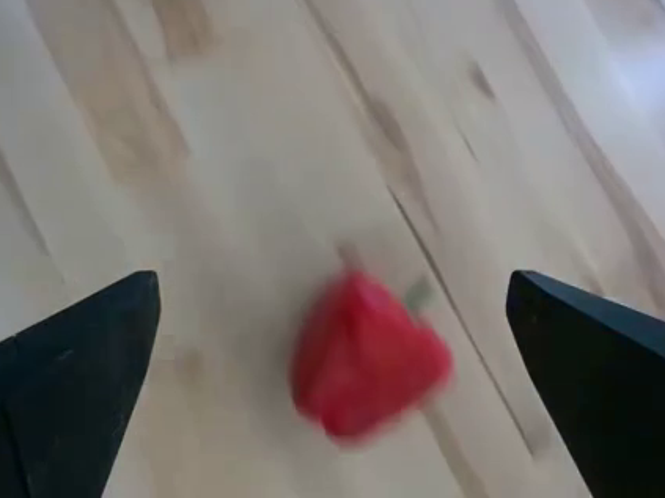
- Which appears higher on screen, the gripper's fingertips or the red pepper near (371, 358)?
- The gripper's fingertips
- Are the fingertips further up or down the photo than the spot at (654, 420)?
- Up
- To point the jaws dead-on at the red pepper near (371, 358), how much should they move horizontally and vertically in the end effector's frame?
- Right 2.0 cm, then down 7.9 cm
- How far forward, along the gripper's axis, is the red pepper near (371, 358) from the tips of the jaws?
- Roughly 8.8 cm
